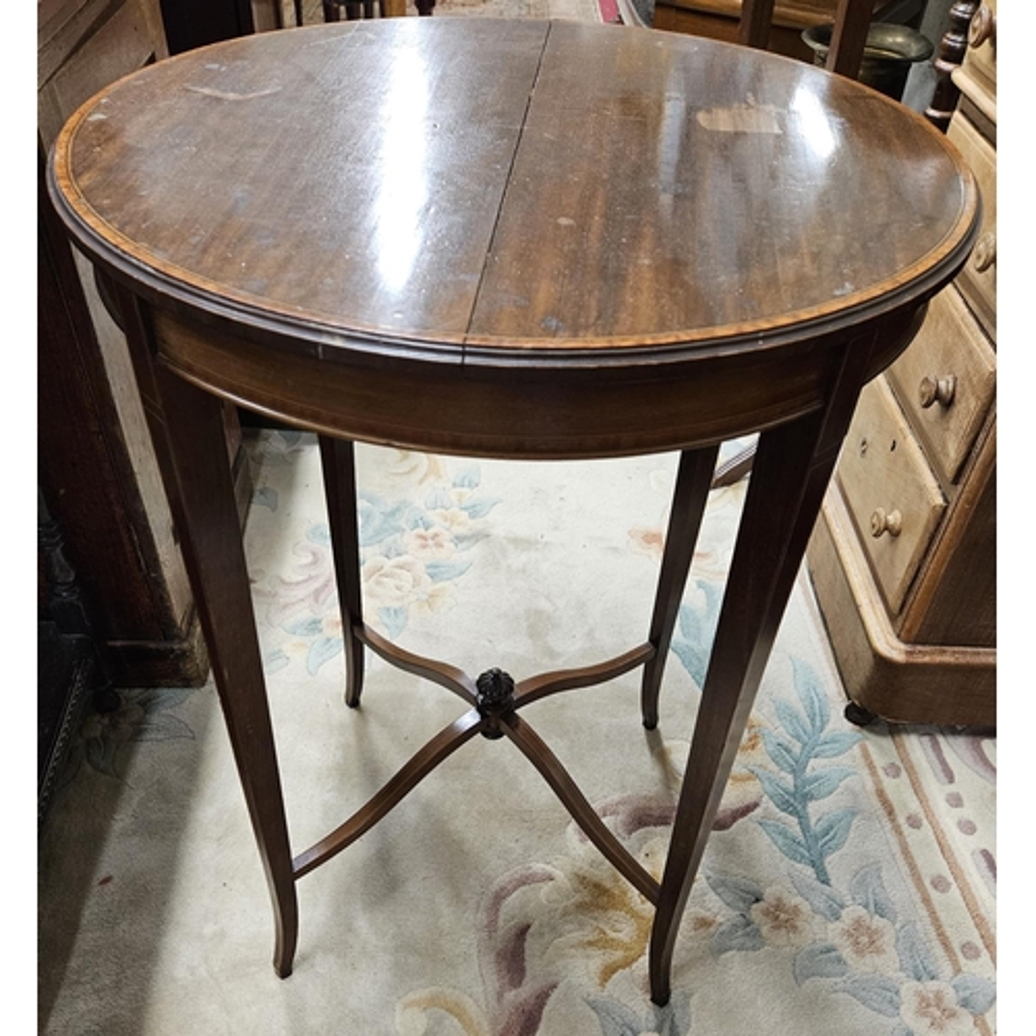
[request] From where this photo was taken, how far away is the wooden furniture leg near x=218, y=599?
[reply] approx. 115.4 cm
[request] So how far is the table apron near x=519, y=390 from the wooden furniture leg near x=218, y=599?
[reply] approx. 36.3 cm
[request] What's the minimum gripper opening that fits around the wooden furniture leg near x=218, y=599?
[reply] approx. 4.0 cm
